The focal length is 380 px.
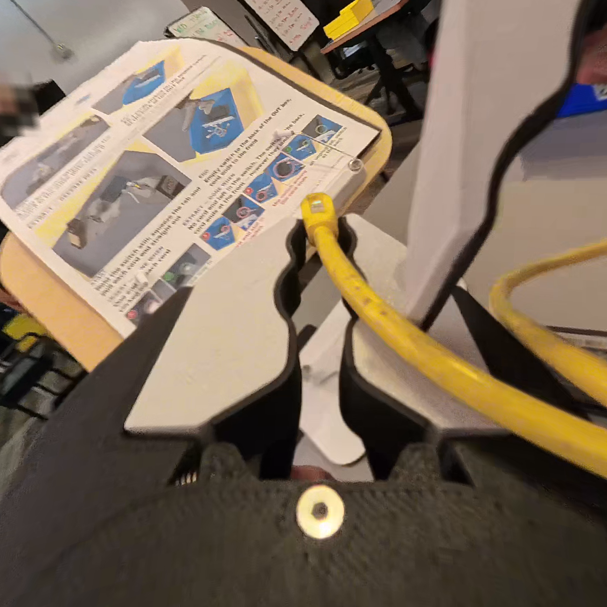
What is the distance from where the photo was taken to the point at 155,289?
0.323 m

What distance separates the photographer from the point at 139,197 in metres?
0.347

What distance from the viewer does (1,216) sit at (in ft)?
1.194

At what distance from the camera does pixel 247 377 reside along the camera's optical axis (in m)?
0.074

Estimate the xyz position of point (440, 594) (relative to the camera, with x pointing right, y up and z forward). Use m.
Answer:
(0.016, -0.032, 0.047)

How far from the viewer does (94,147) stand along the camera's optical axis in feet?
1.214

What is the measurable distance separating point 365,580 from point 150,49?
59.1 cm

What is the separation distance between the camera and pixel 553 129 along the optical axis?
1.435ft

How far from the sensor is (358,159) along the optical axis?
314 mm

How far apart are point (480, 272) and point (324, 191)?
19.7 cm

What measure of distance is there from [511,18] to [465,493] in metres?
0.069

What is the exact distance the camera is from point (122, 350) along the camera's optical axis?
0.266ft

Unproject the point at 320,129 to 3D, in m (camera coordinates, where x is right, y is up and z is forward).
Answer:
(0.018, 0.172, 0.347)

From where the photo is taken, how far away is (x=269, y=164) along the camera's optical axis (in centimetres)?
34.4

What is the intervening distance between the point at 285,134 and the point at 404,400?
330mm

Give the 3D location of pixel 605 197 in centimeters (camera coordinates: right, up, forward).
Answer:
(29.3, 10.3, 33.8)

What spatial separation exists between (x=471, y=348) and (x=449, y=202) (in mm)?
32
